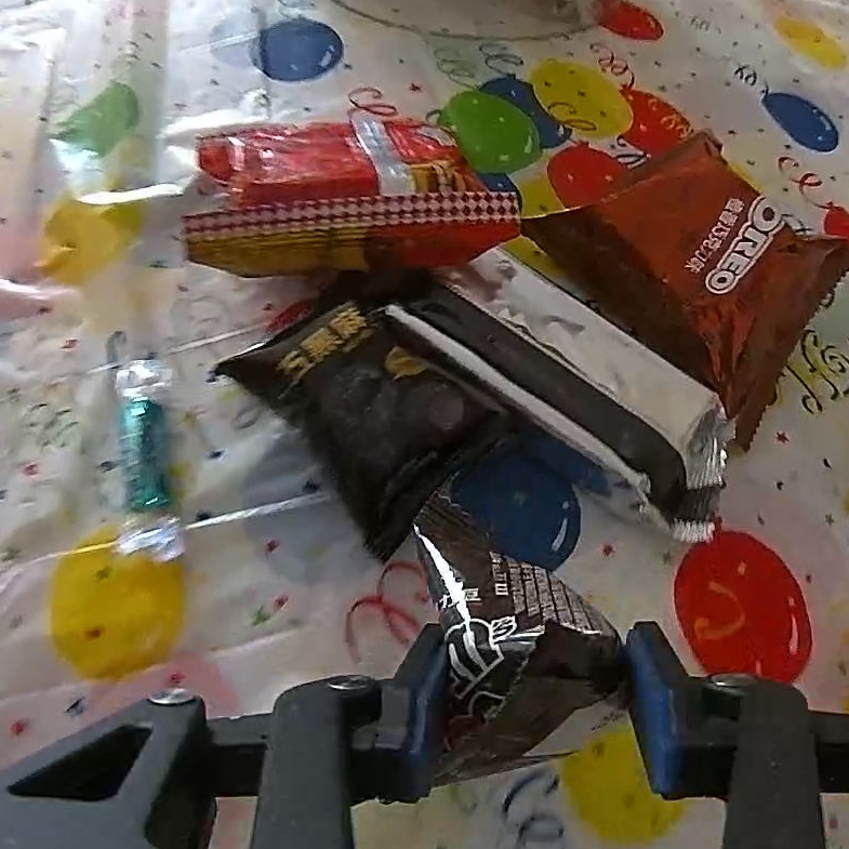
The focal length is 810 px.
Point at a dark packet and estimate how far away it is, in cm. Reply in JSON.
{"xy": [371, 400], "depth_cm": 20.9}
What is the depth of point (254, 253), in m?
0.214
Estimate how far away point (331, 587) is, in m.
0.208
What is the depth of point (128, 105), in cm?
28.5
